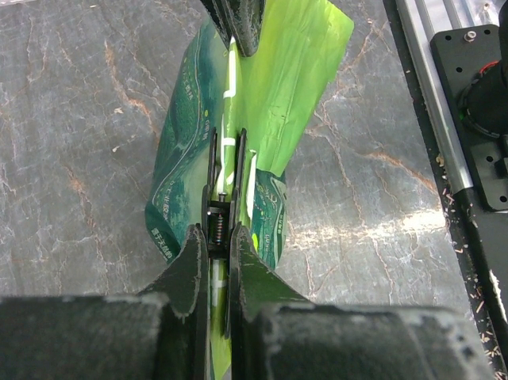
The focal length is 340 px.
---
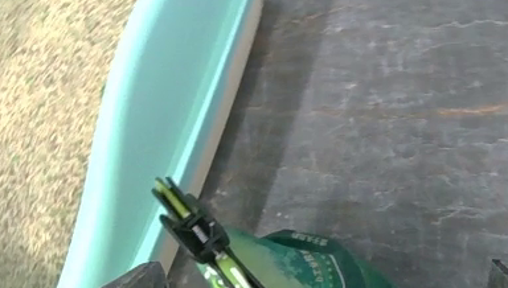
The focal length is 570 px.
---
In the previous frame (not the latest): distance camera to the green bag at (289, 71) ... 22 centimeters
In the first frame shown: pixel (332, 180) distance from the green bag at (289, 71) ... 16 centimeters
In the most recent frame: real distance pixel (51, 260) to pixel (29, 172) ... 9 centimeters
